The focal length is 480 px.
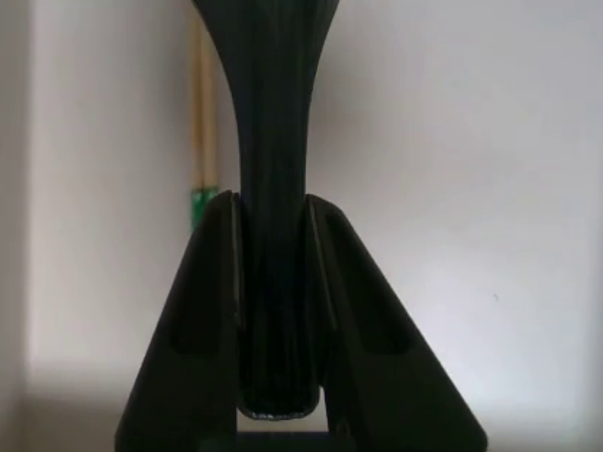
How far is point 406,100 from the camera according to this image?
0.222 meters

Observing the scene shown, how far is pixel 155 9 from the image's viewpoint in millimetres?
218

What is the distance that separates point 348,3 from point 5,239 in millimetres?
202

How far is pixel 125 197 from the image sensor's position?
0.232m

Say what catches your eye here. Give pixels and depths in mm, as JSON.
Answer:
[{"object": "chopsticks", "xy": [199, 122], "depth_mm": 227}]

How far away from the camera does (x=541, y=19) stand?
217mm

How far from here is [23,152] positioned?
22.8 cm

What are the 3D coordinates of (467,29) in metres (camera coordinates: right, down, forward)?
(0.072, -0.087, 0.218)

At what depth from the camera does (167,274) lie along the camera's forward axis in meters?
0.239

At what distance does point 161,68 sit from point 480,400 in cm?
22.4

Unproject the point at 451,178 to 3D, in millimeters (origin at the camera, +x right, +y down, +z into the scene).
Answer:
(68, -22, 227)

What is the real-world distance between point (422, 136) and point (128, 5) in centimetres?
15.4

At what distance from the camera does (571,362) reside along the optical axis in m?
0.237

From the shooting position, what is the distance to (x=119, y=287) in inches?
9.53

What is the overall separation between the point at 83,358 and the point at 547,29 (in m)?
0.278
